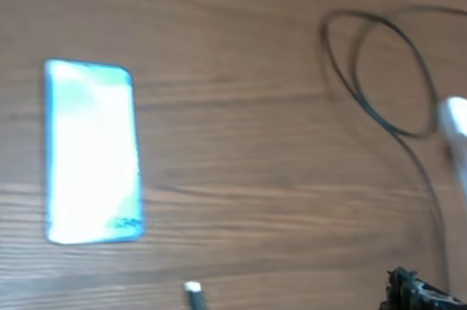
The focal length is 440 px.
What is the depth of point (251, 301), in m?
0.406
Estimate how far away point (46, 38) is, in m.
0.397
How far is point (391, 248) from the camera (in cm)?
50.7
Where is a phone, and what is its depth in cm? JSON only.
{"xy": [93, 163], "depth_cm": 37.3}
